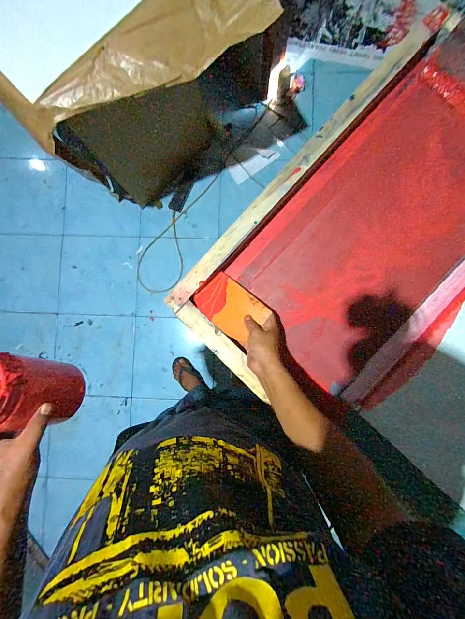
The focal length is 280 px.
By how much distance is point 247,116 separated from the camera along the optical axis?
4.400ft

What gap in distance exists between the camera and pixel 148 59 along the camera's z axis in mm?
650

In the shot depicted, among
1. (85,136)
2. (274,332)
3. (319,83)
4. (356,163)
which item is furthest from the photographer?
(319,83)

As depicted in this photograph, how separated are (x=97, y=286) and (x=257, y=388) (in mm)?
1143

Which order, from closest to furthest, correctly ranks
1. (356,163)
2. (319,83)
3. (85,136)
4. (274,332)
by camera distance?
(274,332) < (356,163) < (85,136) < (319,83)

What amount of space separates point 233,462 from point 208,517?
0.244 feet

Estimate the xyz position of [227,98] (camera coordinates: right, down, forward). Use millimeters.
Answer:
(-23, -978, 1276)

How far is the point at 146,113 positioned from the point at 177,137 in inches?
6.01

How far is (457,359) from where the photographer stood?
0.554 metres

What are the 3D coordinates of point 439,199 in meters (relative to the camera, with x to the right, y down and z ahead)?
(0.446, -0.238, 0.594)

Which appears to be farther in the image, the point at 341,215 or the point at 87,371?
the point at 87,371

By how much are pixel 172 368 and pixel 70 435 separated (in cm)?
59.5

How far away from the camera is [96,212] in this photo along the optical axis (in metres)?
1.365

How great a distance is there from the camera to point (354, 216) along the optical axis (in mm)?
599

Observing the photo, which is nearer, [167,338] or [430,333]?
[430,333]

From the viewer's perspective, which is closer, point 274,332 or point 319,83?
point 274,332

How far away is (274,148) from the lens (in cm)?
136.4

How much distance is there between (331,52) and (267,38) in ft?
1.375

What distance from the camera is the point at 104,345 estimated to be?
1.369 metres

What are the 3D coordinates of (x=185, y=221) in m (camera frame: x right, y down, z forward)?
(-0.233, -0.436, 1.365)

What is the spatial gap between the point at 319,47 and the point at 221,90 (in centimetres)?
58.5

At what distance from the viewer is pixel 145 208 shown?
52.84 inches

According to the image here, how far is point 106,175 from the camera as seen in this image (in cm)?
128.1
